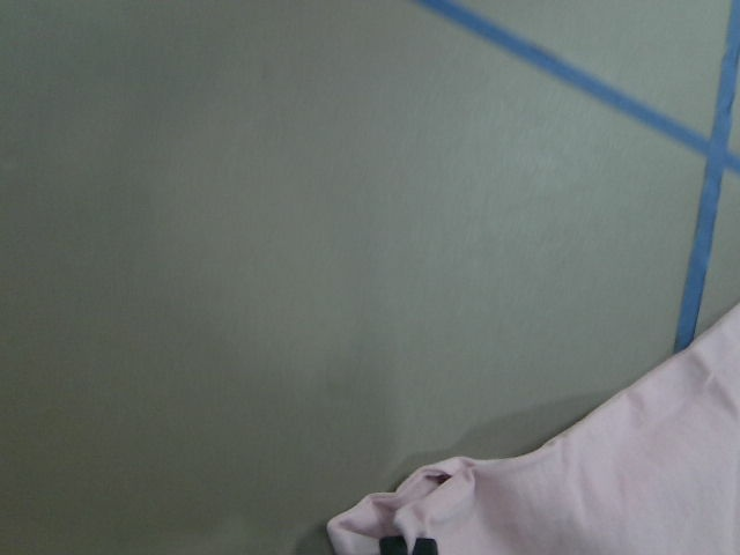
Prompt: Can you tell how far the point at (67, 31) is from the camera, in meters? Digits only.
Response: 0.188

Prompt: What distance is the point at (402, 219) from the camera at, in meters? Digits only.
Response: 0.207

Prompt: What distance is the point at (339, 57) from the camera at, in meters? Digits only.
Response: 0.214

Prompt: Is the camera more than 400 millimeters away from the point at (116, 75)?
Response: No.

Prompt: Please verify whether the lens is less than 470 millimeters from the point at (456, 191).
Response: Yes.

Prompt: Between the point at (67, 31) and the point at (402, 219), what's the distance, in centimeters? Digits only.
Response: 13.6

